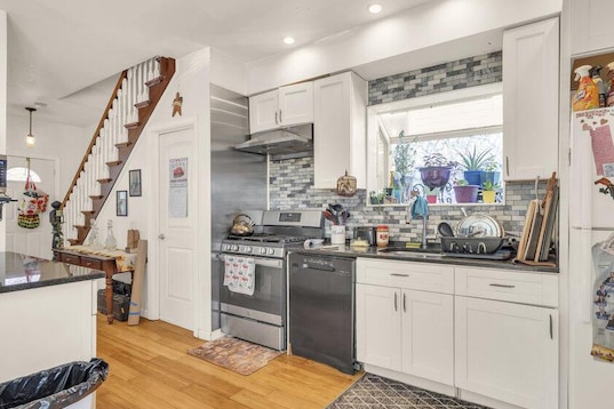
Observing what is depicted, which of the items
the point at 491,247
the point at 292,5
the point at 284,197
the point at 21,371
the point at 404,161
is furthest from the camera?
the point at 284,197

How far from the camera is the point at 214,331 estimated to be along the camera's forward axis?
341 centimetres

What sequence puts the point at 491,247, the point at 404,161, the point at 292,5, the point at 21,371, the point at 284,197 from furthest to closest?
the point at 284,197 → the point at 404,161 → the point at 292,5 → the point at 491,247 → the point at 21,371

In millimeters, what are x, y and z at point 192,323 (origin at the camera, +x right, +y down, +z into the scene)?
(-1149, 1212, 3605)

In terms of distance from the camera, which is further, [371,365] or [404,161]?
[404,161]

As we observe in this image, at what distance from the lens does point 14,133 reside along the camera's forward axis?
594 cm

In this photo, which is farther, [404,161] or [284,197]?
[284,197]

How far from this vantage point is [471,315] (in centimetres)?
210

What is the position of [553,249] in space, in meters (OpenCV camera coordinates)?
(1.65, 0.30, 2.28)

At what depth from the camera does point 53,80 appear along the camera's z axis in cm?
446

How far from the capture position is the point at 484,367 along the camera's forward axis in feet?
6.75

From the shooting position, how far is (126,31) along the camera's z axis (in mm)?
3255

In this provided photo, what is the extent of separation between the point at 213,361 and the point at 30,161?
17.5 feet

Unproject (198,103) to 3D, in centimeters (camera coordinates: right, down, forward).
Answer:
(-105, -98, 355)

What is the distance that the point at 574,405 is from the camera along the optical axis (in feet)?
5.62

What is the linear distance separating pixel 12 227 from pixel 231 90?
477 centimetres

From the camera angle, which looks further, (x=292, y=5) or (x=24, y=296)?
(x=292, y=5)

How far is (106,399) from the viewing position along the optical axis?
2.33 m

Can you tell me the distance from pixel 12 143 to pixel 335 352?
6.22 m

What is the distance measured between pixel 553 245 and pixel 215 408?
2.45 m

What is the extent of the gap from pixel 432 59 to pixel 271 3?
1.33 meters

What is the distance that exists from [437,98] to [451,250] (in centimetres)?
138

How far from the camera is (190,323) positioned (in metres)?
3.64
